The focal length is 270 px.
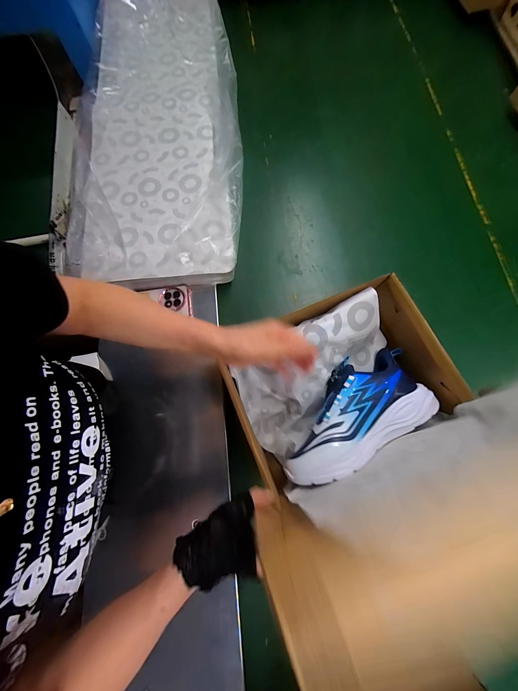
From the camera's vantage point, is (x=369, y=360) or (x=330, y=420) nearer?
(x=330, y=420)

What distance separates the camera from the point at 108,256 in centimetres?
49.3

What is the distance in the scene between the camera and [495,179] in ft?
1.976

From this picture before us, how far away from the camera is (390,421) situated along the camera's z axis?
41.8 cm

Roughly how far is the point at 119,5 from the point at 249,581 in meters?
1.468

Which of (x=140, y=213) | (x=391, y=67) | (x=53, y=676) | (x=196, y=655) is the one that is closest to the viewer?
(x=53, y=676)

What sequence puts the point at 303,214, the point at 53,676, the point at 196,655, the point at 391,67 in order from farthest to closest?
the point at 391,67, the point at 303,214, the point at 196,655, the point at 53,676

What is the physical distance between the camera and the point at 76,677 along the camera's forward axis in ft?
0.849

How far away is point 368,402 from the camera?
42.4 cm

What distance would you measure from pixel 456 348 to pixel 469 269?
0.540 feet

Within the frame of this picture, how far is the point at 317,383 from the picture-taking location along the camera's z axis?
449 millimetres

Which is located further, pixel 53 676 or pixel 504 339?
pixel 504 339

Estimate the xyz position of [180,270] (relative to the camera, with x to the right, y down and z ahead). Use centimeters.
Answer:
(-15.2, -14.6, 50.0)

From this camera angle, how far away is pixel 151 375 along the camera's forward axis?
0.613m

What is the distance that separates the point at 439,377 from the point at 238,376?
319 mm

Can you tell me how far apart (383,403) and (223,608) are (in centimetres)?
39.1

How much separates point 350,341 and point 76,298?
0.400 meters

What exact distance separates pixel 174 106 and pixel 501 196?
2.545 feet

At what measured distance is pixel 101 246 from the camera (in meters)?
0.501

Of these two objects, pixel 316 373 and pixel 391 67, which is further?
pixel 391 67

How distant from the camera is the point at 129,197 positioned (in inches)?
21.22

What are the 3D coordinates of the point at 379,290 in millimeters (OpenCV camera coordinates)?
(208, -98, 471)

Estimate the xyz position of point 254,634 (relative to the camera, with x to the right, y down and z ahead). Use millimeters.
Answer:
(-8, 449, 445)
